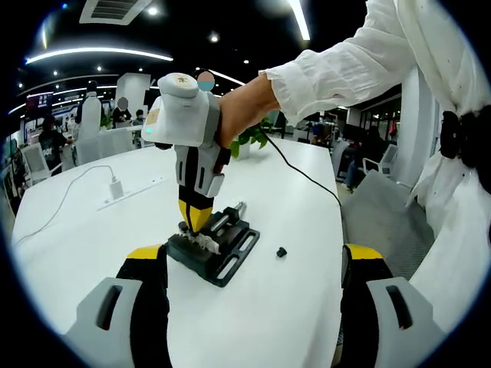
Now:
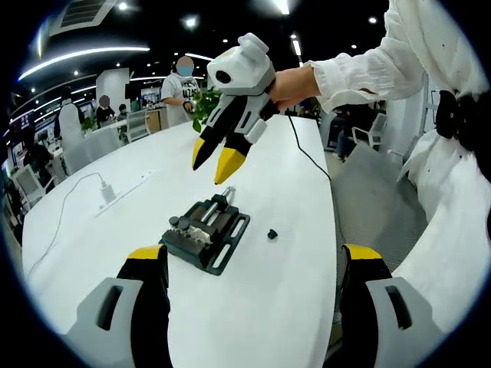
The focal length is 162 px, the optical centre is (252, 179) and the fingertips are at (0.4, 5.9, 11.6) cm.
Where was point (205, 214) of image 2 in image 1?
[216, 224]
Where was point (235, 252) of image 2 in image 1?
[242, 266]
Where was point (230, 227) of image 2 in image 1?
[239, 240]
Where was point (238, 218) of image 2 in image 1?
[248, 233]
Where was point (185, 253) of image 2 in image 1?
[190, 260]
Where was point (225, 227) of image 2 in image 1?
[234, 240]
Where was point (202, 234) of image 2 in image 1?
[211, 243]
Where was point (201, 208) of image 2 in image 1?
[211, 219]
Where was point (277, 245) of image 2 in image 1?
[285, 264]
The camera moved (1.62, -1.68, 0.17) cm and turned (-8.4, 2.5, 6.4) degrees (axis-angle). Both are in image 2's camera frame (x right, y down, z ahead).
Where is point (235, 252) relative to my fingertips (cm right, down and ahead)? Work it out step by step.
In image 1: (242, 266)
Lens distortion: too large to triangulate
Estimated depth ≈ 26.5 cm
Right of the camera ≈ -3.0 cm
Down from the camera ≈ 13.0 cm
Offset = (right, down, depth) - fingertips = (-3.0, 13.0, 26.5) - (0.4, 5.9, 11.6) = (-3.4, 7.1, 14.9) cm
Would closing now pinch that exact spot? no
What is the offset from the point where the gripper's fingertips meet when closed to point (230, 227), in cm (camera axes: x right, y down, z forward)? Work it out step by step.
In image 1: (239, 240)
Lens distortion: too large to triangulate
Estimated depth ≈ 30.8 cm
Right of the camera ≈ -4.2 cm
Down from the camera ≈ 9.5 cm
Offset = (right, down, depth) - fingertips = (-4.2, 9.5, 30.8) - (0.4, 5.9, 11.6) = (-4.6, 3.6, 19.2) cm
Would closing now pinch that exact spot? no
